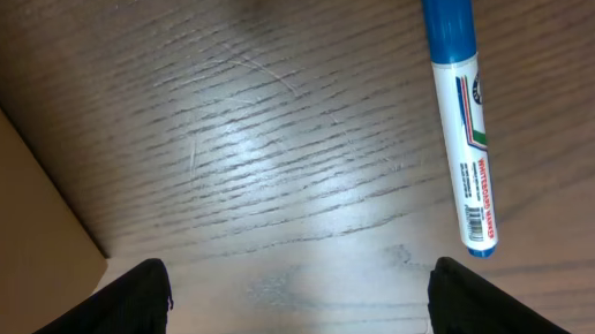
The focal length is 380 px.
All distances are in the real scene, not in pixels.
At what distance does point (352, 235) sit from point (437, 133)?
0.067 m

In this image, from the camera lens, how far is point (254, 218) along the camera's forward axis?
0.185 m

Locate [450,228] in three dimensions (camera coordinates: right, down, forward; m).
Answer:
(0.075, 0.030, 0.185)

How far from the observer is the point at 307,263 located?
20.2 cm

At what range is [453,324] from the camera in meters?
0.084

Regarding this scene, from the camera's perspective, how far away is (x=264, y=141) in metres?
0.160

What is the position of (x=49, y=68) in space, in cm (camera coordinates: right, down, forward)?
(-9.8, -3.9, 14.5)

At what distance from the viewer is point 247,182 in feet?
0.569

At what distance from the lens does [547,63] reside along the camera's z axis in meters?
0.138

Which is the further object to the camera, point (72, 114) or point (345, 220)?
point (345, 220)

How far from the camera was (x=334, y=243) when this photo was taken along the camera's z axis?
0.193 metres

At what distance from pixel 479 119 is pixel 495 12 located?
38 millimetres

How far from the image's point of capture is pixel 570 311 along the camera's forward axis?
0.718 ft

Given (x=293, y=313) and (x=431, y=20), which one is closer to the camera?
(x=431, y=20)

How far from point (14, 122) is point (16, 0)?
54 mm

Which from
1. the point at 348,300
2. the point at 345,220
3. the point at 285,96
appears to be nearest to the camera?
the point at 285,96

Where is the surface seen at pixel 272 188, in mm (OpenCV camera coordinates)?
(-11, 10, 175)

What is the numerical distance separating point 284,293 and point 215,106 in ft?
0.392

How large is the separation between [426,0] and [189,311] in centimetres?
20.9

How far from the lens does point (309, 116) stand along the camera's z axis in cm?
15.3

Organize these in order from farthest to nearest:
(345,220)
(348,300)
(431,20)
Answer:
(348,300)
(345,220)
(431,20)

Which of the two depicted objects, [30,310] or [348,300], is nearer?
[30,310]

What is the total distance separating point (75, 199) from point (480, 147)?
0.184m
